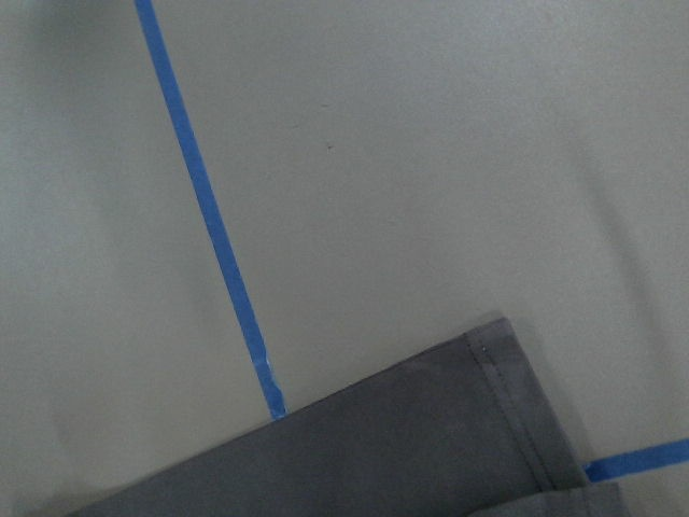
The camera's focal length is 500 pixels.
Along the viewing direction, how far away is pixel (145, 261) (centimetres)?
Roughly 28.4 cm.
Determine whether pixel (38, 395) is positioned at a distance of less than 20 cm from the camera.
nope
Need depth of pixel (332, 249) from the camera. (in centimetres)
Its depth is about 25.7 cm.
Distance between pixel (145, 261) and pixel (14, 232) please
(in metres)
Roughly 0.095 m.
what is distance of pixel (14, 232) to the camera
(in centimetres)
Close to 30.7 cm.
